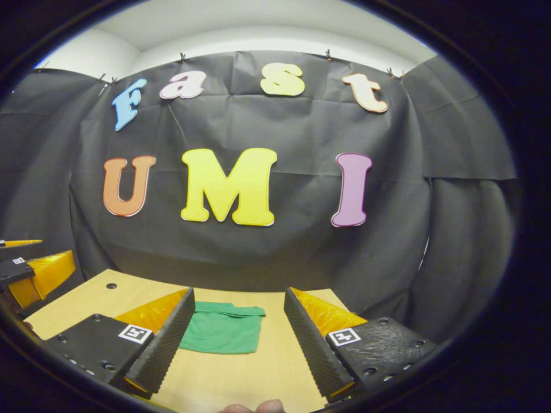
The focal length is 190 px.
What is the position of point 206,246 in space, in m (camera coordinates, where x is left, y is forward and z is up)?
(0.249, 0.630, -0.168)

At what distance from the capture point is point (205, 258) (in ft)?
2.079

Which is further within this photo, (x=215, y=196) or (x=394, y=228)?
(x=394, y=228)

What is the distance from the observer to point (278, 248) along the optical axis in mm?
659

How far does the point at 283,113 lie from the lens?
68.8 cm

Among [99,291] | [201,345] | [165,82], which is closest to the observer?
[201,345]

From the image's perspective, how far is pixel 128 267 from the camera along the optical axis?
0.601 m

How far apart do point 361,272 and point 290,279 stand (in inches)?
12.57

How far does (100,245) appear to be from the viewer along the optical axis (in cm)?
56.2

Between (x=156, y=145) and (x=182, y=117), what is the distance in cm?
17.5

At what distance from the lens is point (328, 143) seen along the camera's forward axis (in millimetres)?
692

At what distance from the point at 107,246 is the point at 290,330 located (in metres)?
0.878

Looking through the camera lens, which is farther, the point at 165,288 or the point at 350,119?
the point at 350,119

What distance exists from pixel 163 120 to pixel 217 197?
0.479m

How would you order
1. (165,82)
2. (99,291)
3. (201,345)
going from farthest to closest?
1. (165,82)
2. (99,291)
3. (201,345)

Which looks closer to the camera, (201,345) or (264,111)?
(201,345)

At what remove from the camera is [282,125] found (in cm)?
68.1

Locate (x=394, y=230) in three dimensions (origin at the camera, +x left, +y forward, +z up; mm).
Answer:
(-549, 701, -116)

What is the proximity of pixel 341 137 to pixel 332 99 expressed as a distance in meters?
0.250

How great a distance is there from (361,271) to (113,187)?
117.3 cm

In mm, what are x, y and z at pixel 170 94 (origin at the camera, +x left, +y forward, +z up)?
(474, 627, 633)

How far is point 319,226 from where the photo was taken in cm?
66.8

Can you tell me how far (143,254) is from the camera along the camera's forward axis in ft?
1.956
